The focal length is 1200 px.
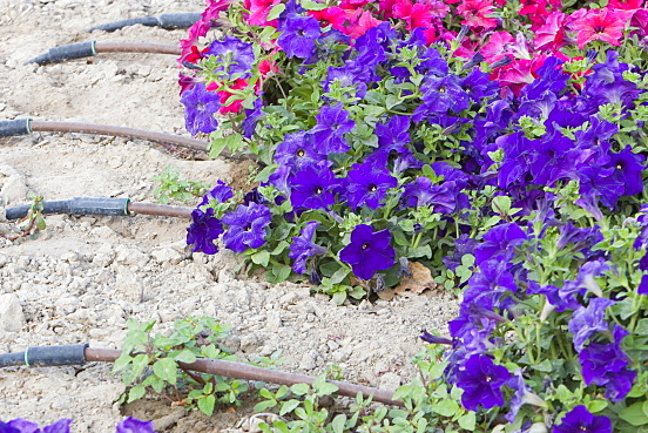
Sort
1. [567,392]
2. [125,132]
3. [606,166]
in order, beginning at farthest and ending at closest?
[125,132] → [606,166] → [567,392]

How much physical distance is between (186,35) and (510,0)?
1.27 metres

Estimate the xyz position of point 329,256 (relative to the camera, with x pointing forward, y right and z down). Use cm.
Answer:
(336, 2, 11)

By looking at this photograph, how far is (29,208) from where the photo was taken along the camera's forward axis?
359 cm

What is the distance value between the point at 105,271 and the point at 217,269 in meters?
0.31

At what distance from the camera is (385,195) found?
130 inches

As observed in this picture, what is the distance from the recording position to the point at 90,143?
4064mm

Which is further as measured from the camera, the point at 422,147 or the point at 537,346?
the point at 422,147

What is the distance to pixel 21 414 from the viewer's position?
282 centimetres

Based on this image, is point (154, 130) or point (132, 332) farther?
point (154, 130)

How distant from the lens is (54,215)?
12.0 ft

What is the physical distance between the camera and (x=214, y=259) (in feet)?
11.3

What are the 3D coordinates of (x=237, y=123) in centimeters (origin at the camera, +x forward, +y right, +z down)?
(377, -27, -29)

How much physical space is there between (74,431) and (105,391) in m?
0.15

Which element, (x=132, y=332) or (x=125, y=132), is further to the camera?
(x=125, y=132)

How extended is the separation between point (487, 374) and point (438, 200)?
0.82m

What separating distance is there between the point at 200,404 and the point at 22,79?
1.99 metres

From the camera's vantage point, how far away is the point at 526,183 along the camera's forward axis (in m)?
3.18

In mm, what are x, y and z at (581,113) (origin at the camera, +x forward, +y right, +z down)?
(3157, 684, -274)

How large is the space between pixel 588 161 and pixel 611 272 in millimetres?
521

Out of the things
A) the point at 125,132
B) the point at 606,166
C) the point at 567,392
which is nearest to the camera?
the point at 567,392

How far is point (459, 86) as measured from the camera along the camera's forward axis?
353 cm

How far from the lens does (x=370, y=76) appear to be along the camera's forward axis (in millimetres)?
3460
